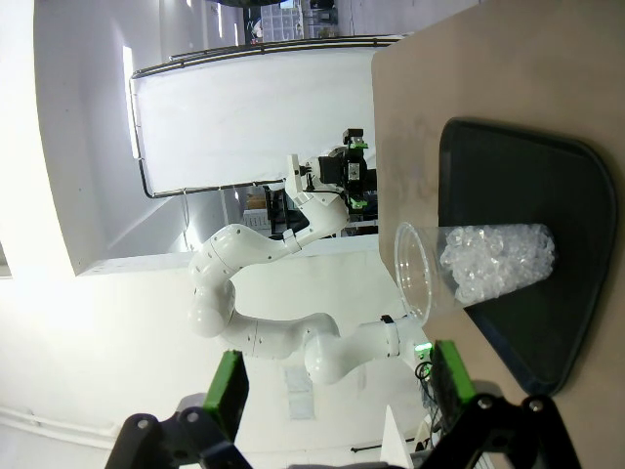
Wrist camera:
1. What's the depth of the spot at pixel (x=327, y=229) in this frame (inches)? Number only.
31.0
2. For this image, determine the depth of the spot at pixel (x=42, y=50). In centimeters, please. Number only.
162.2
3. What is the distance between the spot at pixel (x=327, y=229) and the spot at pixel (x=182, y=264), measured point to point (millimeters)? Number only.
1445
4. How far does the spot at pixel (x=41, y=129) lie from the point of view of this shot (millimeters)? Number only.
1760
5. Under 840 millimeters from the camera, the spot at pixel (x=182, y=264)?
No.
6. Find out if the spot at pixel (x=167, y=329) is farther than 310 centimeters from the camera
No.
